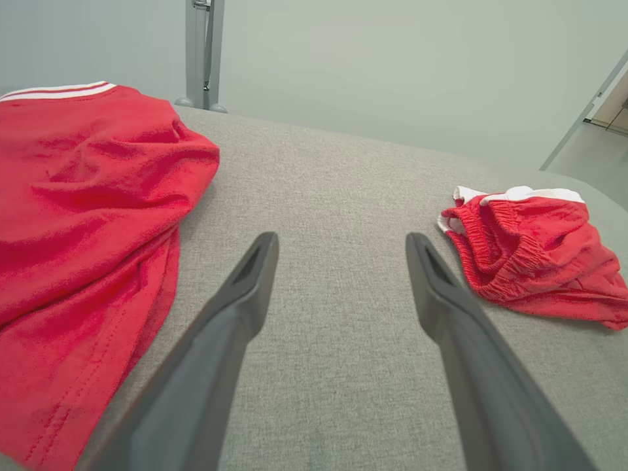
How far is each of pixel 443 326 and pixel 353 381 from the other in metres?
0.132

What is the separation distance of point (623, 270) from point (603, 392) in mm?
200

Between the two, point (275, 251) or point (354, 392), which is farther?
point (354, 392)

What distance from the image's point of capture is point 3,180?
21.6cm

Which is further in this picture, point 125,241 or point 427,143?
point 427,143

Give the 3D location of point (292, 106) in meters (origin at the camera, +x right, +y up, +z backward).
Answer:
(-0.048, 0.283, -0.691)

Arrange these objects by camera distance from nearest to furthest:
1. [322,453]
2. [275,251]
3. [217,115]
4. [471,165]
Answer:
1. [275,251]
2. [322,453]
3. [217,115]
4. [471,165]

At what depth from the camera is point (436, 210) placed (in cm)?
32.6

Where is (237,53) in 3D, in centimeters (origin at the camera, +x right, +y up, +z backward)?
(-14.7, 35.3, -60.9)

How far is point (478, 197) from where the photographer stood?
28.9 centimetres

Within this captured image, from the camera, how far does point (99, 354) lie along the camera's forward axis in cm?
14.9

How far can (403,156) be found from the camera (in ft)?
1.415

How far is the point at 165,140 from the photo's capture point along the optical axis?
0.222 m

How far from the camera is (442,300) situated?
75 mm

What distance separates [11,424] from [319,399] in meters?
0.136

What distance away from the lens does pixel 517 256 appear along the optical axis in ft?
0.767

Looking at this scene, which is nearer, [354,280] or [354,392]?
[354,392]

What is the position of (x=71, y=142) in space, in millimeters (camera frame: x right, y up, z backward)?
(-171, 66, -227)

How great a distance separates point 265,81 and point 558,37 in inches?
25.22

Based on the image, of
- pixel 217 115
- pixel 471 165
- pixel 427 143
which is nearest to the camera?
pixel 217 115

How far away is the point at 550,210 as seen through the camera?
27.6 centimetres

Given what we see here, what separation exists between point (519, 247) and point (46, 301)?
0.302 metres

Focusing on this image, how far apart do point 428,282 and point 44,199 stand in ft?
0.751
